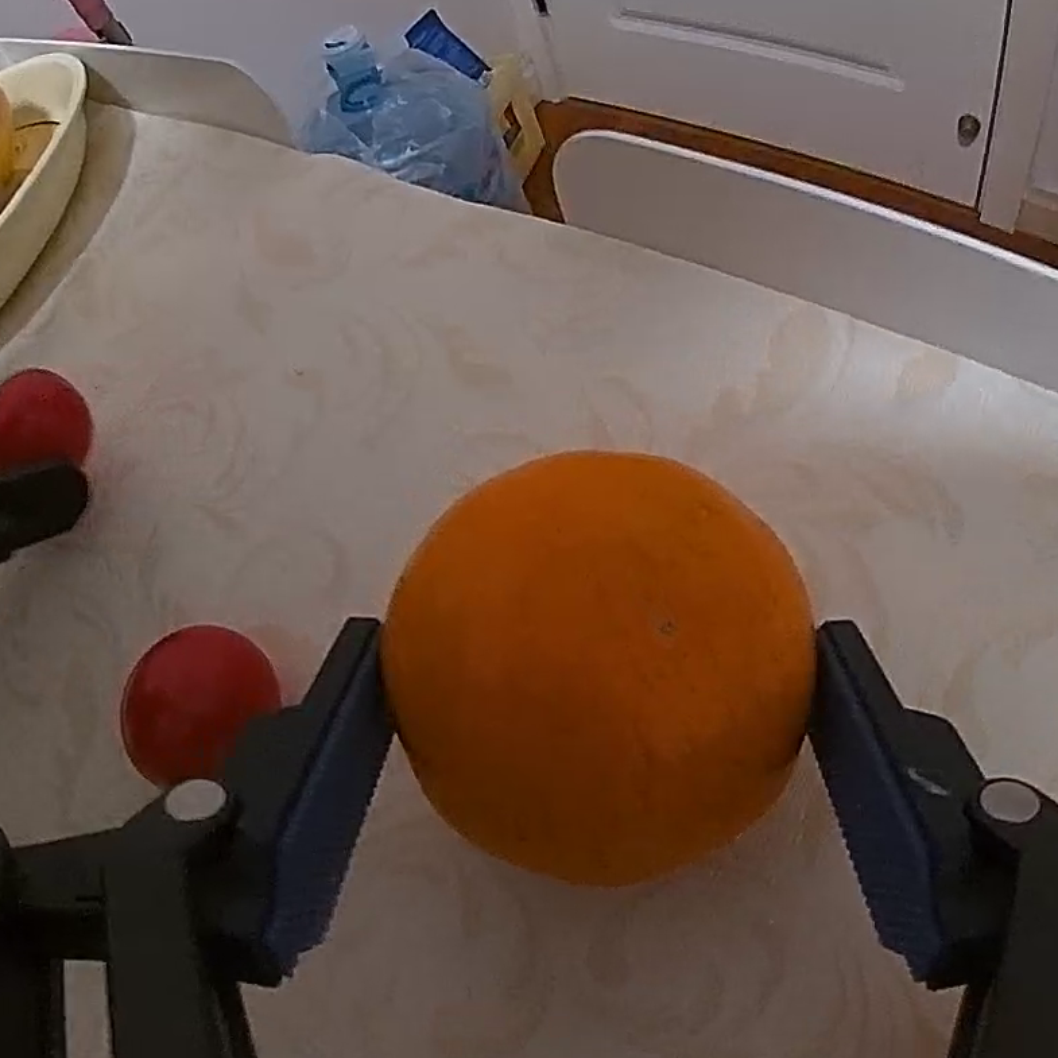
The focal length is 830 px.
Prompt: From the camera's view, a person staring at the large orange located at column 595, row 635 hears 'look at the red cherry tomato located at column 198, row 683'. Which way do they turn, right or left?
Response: Left

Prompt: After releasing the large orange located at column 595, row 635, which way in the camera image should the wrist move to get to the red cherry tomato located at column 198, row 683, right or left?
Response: Left

